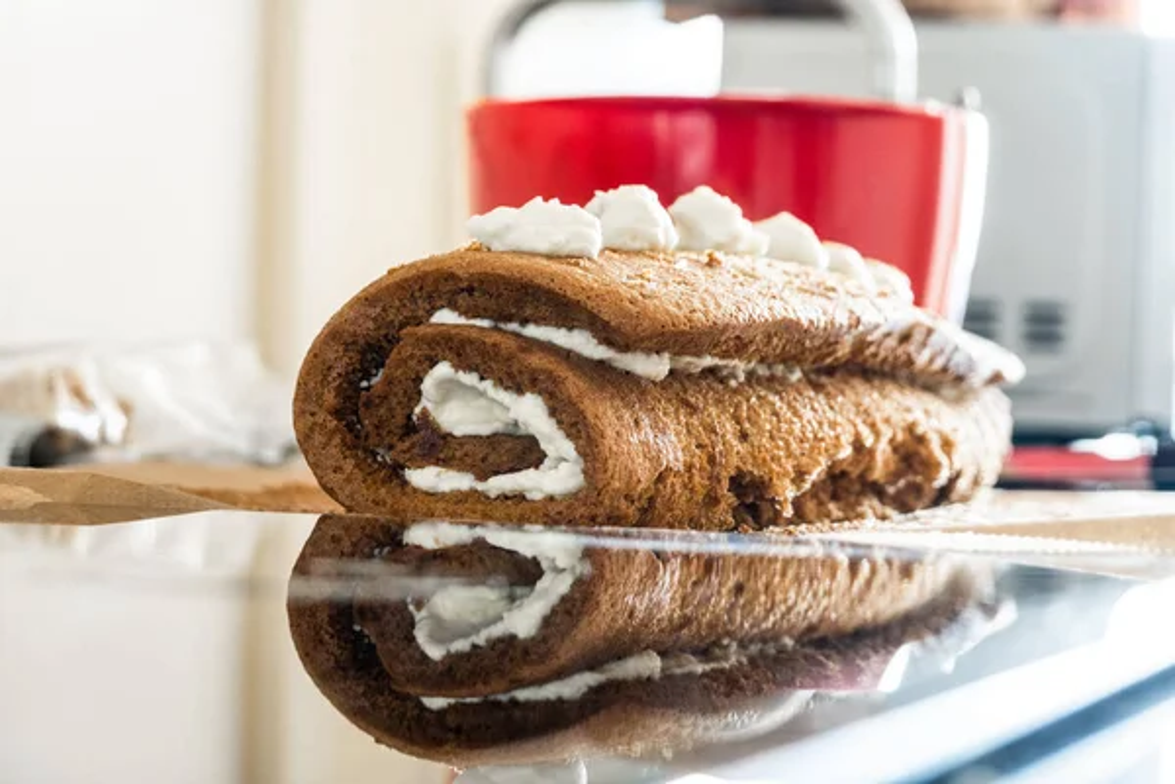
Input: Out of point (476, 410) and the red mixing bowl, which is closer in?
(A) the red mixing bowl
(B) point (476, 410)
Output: (B) point (476, 410)
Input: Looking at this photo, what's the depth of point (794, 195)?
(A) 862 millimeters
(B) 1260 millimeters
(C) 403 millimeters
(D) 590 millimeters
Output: (B) 1260 millimeters
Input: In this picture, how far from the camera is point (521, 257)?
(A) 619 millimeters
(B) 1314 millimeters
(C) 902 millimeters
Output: (C) 902 millimeters
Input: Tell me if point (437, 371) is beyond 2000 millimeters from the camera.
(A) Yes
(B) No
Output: (B) No
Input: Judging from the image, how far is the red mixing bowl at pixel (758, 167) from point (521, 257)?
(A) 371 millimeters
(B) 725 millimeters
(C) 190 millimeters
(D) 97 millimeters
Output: (A) 371 millimeters
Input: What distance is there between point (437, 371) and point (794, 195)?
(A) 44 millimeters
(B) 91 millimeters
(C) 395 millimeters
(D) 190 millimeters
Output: (C) 395 millimeters
